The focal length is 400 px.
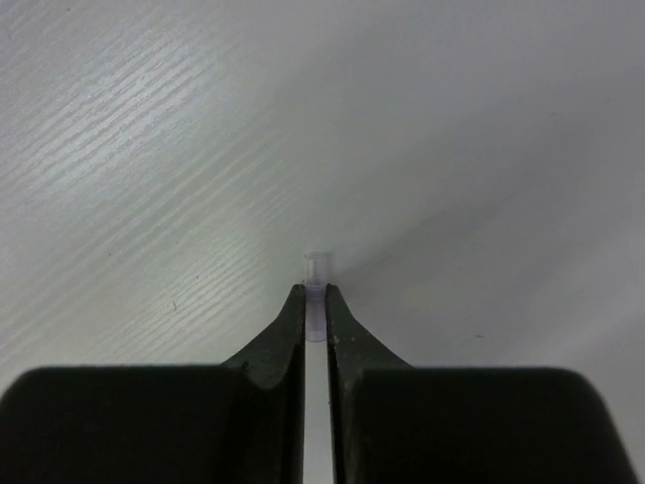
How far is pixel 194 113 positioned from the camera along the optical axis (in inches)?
5.22

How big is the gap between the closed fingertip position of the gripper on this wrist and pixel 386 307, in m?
0.03

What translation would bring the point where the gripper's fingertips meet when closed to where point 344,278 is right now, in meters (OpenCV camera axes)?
(0.011, -0.007, 0.001)

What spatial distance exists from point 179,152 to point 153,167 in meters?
0.01

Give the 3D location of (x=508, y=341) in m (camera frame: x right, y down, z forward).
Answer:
(0.076, 0.040, 0.159)

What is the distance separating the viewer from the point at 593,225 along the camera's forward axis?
0.15 metres

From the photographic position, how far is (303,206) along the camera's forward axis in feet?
0.47

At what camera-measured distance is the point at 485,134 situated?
0.448 feet

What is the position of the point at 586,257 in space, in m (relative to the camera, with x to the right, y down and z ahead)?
(0.102, 0.006, 0.150)

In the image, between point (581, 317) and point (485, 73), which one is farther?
point (581, 317)

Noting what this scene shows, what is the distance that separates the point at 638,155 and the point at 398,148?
87 mm

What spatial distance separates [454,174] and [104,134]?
12.3 cm

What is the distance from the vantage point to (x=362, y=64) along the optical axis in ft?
0.42

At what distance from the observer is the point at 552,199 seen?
144 mm

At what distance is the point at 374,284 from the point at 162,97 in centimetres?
10.0

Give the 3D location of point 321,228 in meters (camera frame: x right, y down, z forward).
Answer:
(0.000, -0.005, 0.144)

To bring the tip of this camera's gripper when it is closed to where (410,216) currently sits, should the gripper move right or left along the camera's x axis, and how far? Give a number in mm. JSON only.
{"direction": "right", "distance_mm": 35}

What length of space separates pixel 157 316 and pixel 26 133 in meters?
0.08

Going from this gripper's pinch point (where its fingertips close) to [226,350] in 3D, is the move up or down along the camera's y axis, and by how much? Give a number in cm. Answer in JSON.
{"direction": "down", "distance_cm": 2.2}

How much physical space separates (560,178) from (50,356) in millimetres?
208

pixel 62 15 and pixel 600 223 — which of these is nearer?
pixel 62 15

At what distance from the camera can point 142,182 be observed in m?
0.14

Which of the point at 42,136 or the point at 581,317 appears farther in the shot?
the point at 581,317

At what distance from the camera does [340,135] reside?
136mm

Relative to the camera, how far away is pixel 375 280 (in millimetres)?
151
